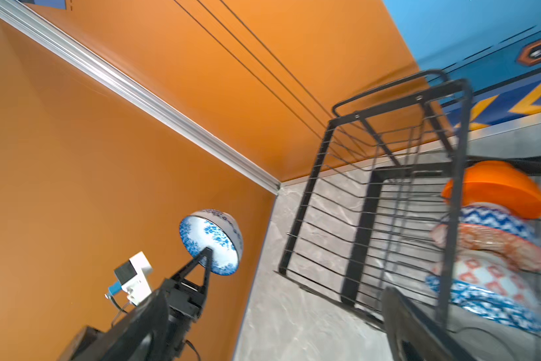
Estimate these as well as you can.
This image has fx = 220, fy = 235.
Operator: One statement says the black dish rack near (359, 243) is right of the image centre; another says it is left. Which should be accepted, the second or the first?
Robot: the first
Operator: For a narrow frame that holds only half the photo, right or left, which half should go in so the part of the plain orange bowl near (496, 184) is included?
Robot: right
